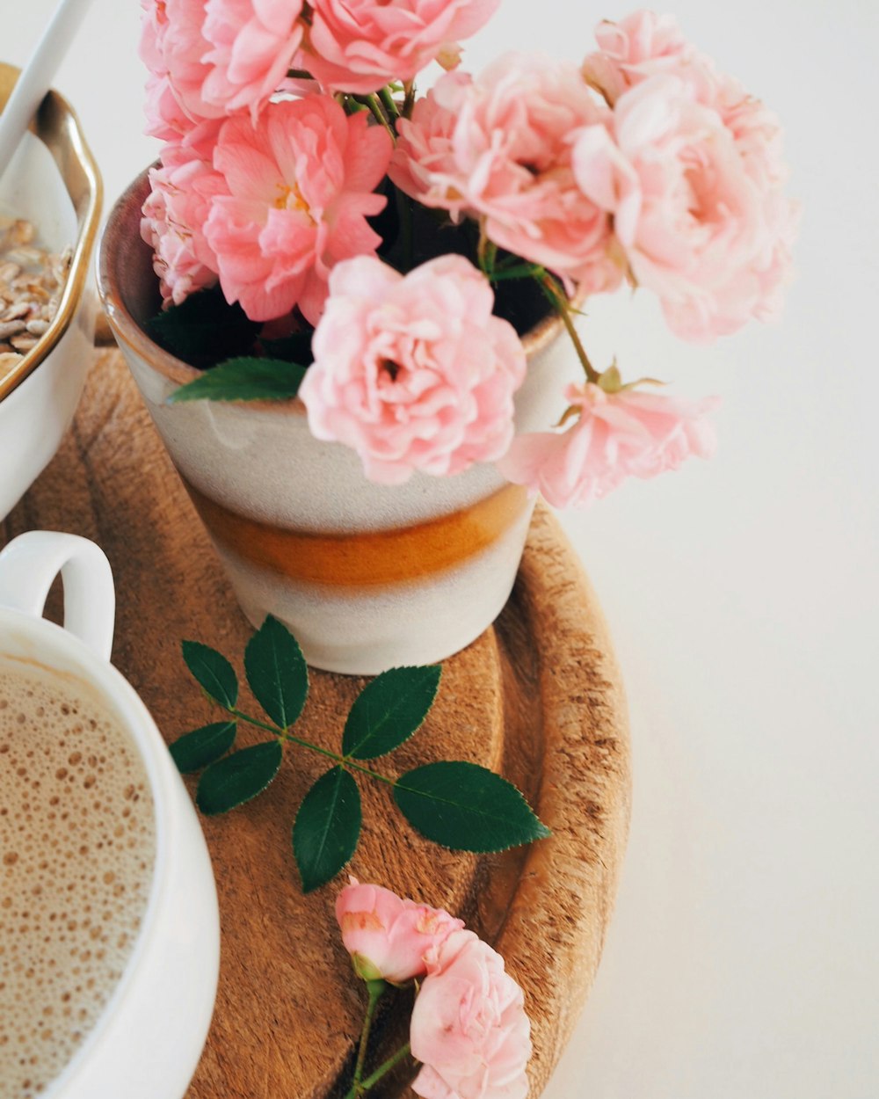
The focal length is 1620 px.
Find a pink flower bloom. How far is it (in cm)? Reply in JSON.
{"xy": [693, 201], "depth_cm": 25.4}
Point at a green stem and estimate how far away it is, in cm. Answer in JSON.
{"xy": [307, 746], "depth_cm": 33.9}
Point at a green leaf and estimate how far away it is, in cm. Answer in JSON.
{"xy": [466, 807], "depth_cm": 32.4}
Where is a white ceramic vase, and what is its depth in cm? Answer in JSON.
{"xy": [328, 506], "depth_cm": 30.8}
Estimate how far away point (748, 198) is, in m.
0.254
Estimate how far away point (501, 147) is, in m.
0.251
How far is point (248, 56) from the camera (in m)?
0.263
